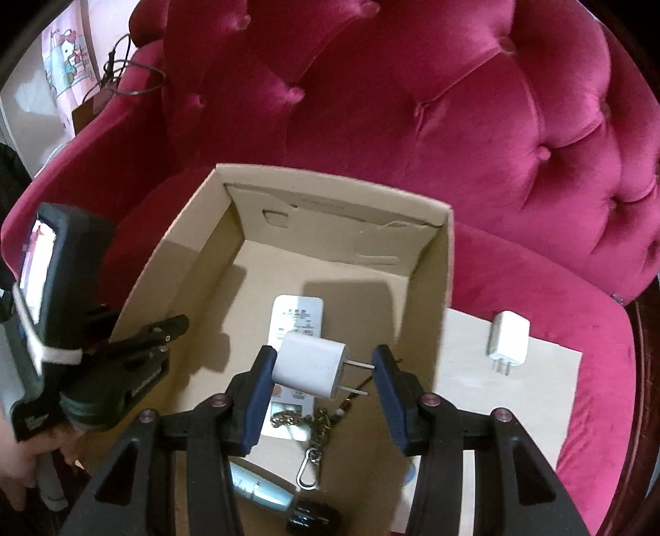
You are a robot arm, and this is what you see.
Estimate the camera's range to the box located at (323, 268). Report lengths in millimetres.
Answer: 287 millimetres, roughly.
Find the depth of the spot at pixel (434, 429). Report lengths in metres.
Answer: That's 0.062 metres.
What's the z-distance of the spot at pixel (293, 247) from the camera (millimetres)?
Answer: Looks like 290 millimetres.
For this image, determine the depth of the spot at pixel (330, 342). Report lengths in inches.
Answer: 4.5 inches or so.
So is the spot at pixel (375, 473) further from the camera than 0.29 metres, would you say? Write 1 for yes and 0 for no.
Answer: 0
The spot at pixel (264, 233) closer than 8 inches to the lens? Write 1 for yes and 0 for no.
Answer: 0
